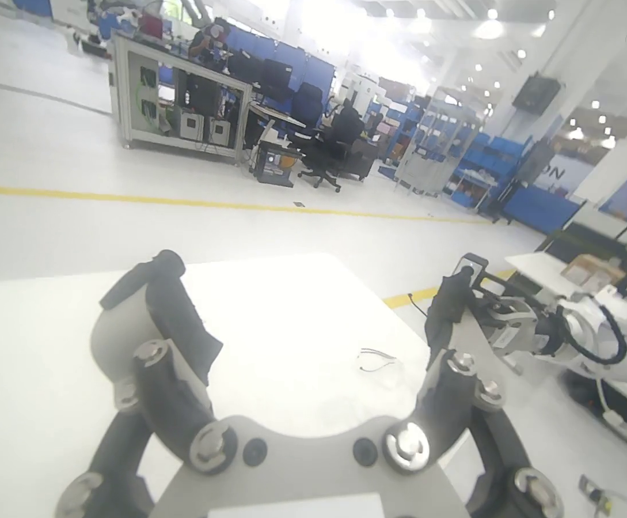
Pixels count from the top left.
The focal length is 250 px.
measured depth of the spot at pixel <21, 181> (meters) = 1.8
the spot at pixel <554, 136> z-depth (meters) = 5.1
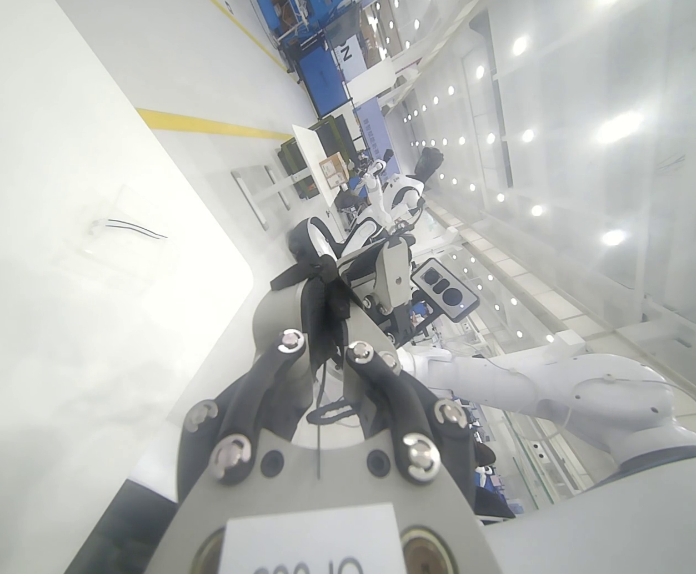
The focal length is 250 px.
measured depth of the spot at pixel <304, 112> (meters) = 5.2
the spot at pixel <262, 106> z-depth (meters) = 3.0
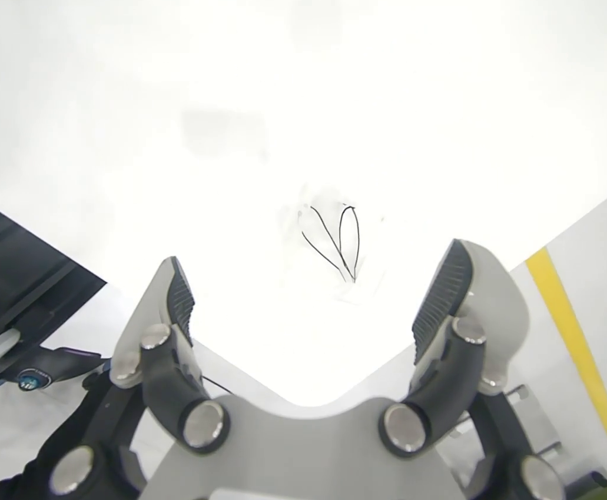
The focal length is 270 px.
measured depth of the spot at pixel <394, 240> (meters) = 0.3
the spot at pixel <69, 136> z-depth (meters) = 0.2
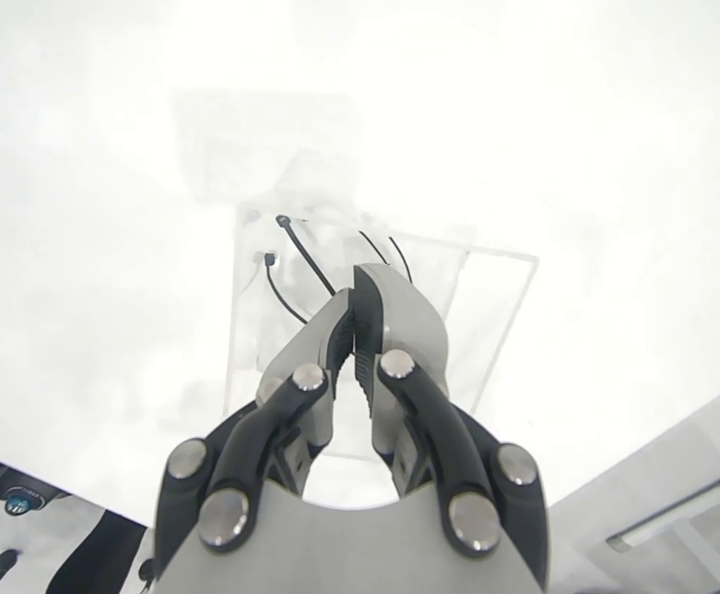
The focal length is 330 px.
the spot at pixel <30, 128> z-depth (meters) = 0.1
